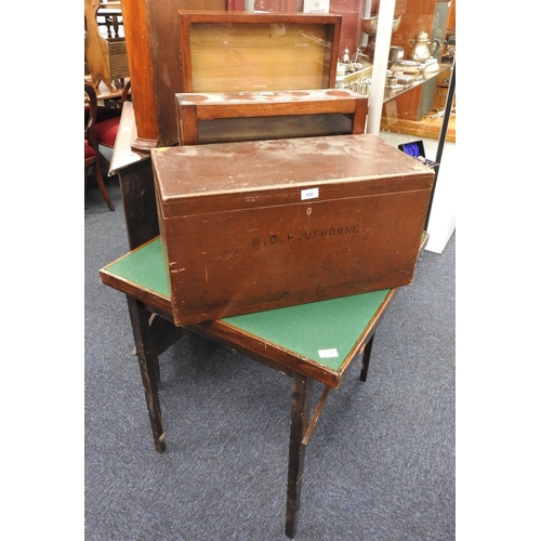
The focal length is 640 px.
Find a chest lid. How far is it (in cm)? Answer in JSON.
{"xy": [282, 171], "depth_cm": 179.8}
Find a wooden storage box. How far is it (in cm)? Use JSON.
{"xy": [287, 221], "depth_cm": 177.2}
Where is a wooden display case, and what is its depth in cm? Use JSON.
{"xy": [258, 51], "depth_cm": 229.0}
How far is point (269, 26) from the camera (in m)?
2.257
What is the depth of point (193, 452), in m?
2.506
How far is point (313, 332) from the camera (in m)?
1.860
